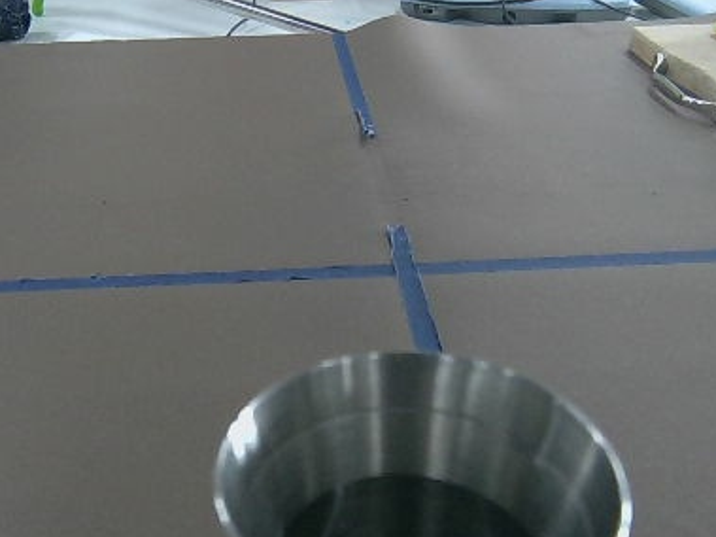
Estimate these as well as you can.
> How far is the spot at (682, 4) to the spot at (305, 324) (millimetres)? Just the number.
951
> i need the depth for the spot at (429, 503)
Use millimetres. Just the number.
124
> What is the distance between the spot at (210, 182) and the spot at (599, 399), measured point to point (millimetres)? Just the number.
246
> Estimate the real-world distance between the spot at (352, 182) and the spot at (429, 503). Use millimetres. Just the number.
351
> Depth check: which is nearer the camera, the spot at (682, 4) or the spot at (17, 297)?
spot at (17, 297)
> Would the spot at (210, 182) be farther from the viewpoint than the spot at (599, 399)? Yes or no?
Yes.
